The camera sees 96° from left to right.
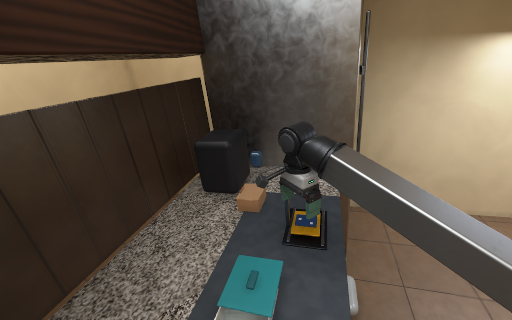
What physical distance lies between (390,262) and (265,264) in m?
1.581

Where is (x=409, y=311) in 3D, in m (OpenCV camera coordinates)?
(0.963, 0.951, 1.444)

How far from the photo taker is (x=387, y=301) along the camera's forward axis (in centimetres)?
151.4

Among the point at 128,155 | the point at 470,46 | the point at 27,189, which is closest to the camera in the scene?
the point at 27,189

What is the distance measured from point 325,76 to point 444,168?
172.6 centimetres

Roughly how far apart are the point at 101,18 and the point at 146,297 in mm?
818

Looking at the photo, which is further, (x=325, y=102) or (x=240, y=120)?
(x=240, y=120)

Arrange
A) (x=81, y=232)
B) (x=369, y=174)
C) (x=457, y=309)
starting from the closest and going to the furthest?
(x=369, y=174), (x=81, y=232), (x=457, y=309)

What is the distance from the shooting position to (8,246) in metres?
0.560

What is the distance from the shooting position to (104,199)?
80.2 centimetres

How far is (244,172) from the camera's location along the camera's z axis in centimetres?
120.5

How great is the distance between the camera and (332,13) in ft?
3.308

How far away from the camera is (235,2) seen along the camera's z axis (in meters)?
1.093

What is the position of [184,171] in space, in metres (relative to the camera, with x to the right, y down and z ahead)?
(-0.390, 0.063, 1.255)

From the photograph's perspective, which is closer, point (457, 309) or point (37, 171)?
point (37, 171)

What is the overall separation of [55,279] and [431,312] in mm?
1926

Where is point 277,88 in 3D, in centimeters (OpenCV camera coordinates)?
(11.2, -37.4, 120.2)

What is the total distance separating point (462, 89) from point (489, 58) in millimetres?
242

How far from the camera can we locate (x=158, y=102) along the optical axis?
105.1 cm

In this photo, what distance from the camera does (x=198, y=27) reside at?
3.811ft

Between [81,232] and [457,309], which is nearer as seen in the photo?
[81,232]

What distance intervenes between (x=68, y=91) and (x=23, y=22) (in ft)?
6.005

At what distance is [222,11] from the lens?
1124mm
